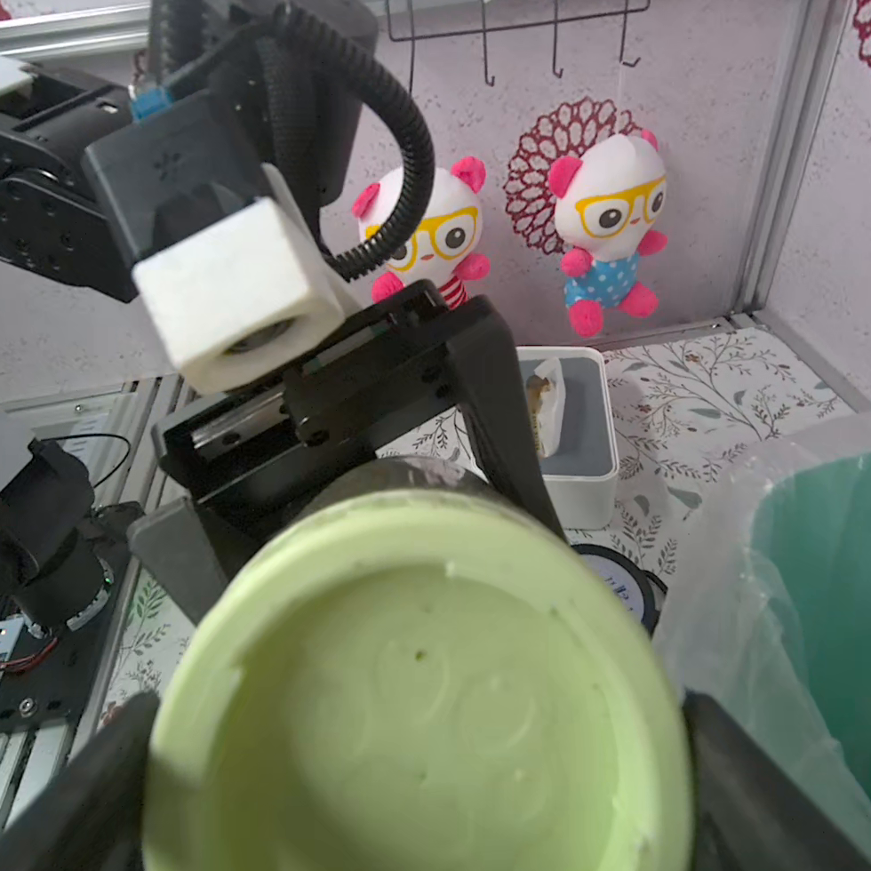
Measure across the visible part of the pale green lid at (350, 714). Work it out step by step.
Physical size ≈ 6.7 cm
Edges: (159, 714), (679, 714)
Size in pixels = 679 - 159 = 520 px
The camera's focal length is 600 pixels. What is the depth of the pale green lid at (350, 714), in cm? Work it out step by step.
Depth = focal length × physical size / size in pixels = 600 × 6.7 / 520 = 7.7 cm
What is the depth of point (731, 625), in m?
0.177
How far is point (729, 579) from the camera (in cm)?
18.6
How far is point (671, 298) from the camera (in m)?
0.784
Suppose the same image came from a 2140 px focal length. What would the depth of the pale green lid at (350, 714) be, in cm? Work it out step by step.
Depth = focal length × physical size / size in pixels = 2140 × 6.7 / 520 = 27.6 cm
